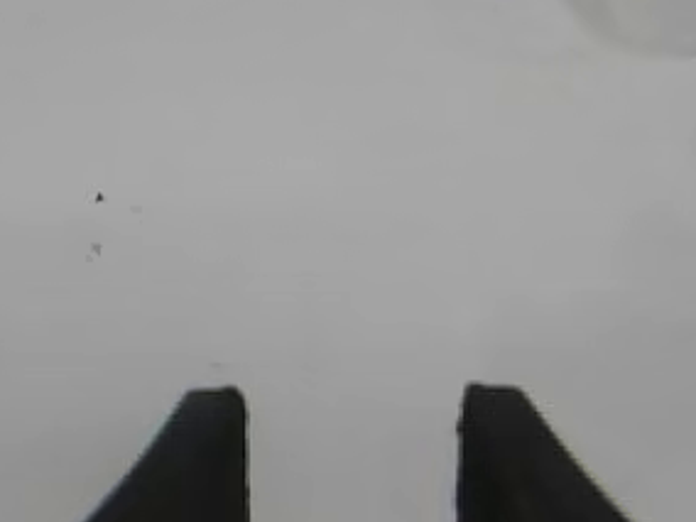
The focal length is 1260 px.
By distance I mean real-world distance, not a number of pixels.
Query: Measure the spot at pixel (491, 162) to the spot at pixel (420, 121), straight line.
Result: 3.0 cm
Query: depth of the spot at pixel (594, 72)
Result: 43.5 cm
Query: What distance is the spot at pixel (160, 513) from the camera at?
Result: 9.5 cm
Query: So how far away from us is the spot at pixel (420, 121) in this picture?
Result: 42.9 cm
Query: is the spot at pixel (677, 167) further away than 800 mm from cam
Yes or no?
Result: no
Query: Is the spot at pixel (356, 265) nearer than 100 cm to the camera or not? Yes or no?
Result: yes
